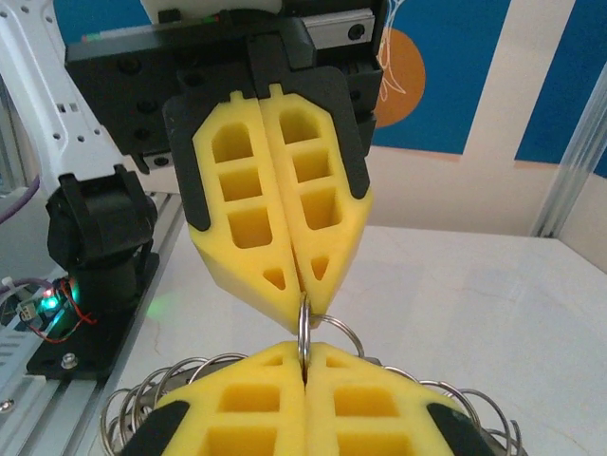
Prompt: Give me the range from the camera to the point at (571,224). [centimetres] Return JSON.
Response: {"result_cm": 73}

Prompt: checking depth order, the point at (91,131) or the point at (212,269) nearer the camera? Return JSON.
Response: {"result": "point at (212,269)"}

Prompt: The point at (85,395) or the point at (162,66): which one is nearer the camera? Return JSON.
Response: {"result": "point at (162,66)"}

